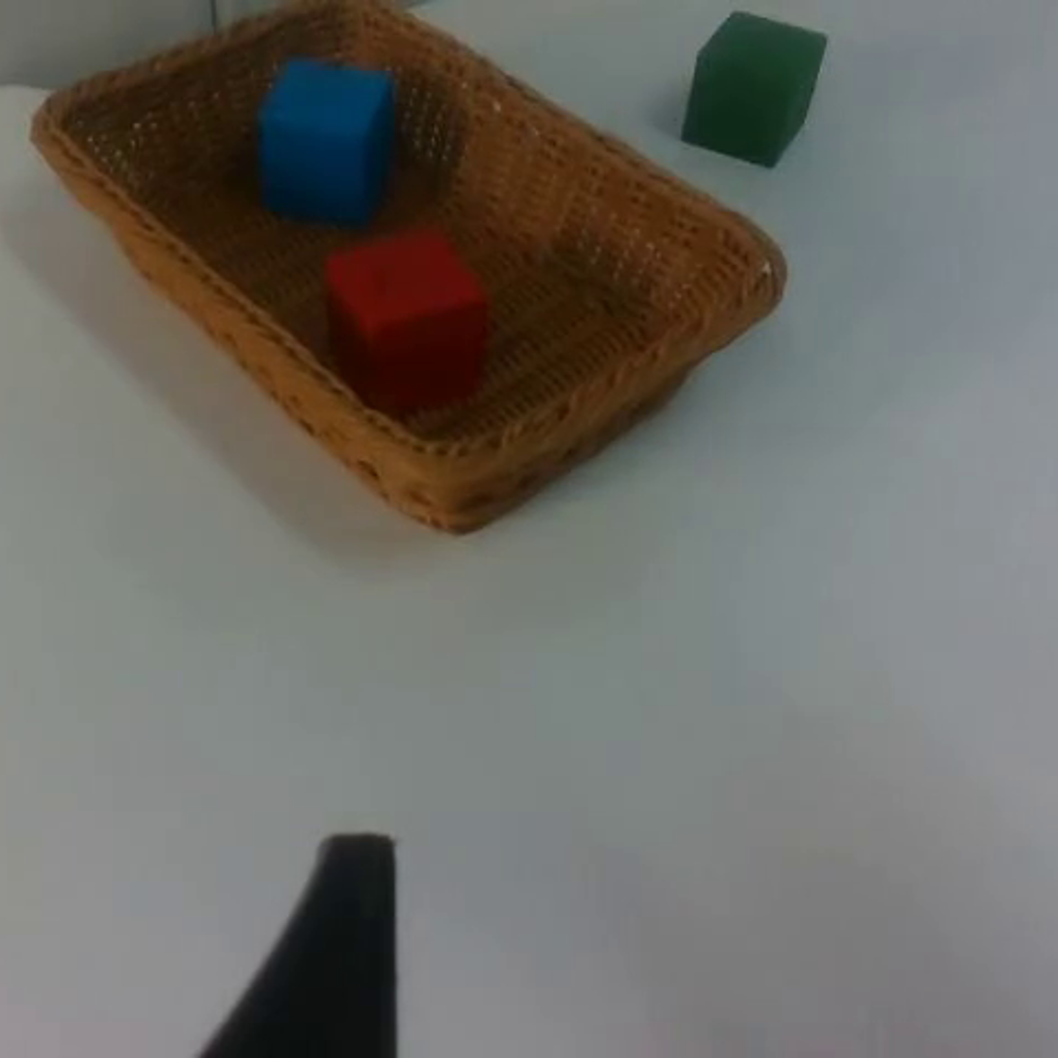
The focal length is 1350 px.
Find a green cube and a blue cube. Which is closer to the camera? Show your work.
Green cube: at (754, 84), depth: about 65.0 cm
Blue cube: at (327, 137), depth: about 59.0 cm
Compare the depths: 59.0 < 65.0
Closer: blue cube
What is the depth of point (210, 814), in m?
0.44
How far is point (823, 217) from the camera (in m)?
0.66
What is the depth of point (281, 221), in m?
0.63
